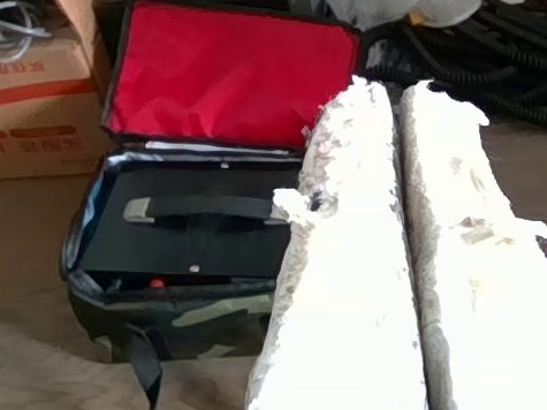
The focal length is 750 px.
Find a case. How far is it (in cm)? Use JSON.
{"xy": [232, 73], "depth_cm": 89.0}
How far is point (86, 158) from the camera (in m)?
1.051
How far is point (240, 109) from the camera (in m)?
0.876
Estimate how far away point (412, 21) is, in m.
1.126
